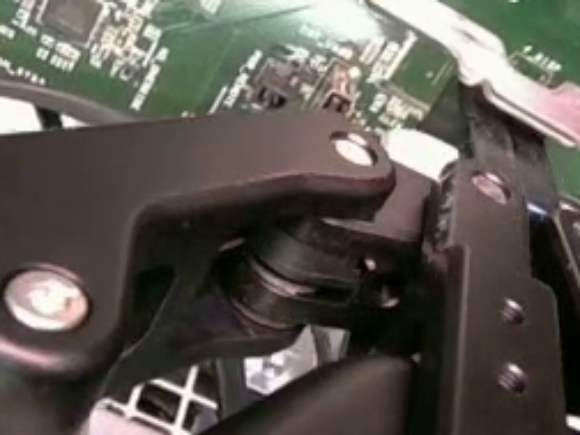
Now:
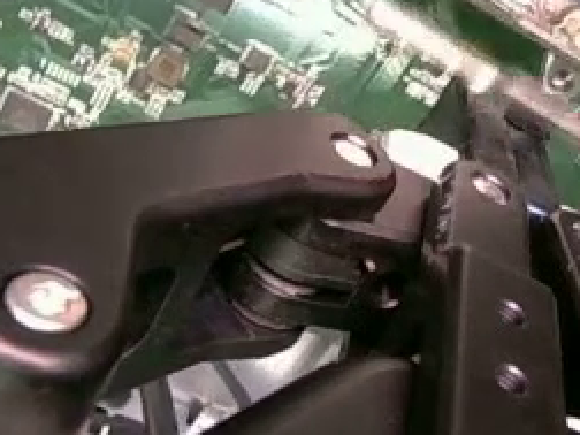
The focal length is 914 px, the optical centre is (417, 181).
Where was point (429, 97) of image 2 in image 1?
out of view
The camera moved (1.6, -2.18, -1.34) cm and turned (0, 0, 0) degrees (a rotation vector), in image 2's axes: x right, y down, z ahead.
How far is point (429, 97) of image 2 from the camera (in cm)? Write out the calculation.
Same point in image 1: out of view, so can't triangulate
Depth ~ 20.8 cm
